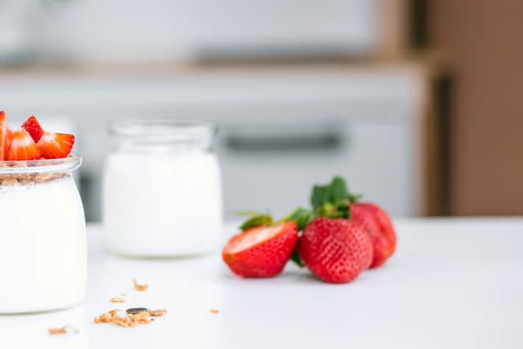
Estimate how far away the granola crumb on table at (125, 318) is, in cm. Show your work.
Endpoints: (96, 316), (164, 315)
Actual size ≈ 3.3 cm
Size in the image = sqrt((164 - 96)^2 + (316 - 315)^2) = 68 px
Focal length ≈ 1770 px
Depth = focal length * actual size / size in the image = 1770 * 3.3 / 68 = 85.9 cm
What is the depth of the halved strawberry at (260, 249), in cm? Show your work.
Endpoints: (221, 256), (298, 243)
Actual size ≈ 4.1 cm
Size in the image = sqrt((298 - 221)^2 + (256 - 243)^2) = 78 px
Depth = focal length * actual size / size in the image = 1770 * 4.1 / 78 = 93.0 cm
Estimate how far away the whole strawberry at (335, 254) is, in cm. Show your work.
Endpoints: (298, 250), (373, 250)
Actual size ≈ 3.9 cm
Size in the image = 373 - 298 = 75 px
Depth = focal length * actual size / size in the image = 1770 * 3.9 / 75 = 92.0 cm
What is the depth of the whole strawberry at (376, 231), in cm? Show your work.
Endpoints: (357, 201), (381, 265)
Actual size ≈ 3.7 cm
Size in the image = sqrt((381 - 357)^2 + (265 - 201)^2) = 68 px
Depth = focal length * actual size / size in the image = 1770 * 3.7 / 68 = 96.3 cm
